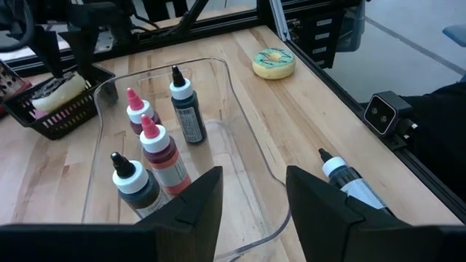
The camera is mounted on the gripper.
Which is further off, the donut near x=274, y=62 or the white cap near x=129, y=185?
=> donut
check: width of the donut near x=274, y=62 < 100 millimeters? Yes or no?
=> Yes.
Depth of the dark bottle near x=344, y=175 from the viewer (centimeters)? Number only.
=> 26.3
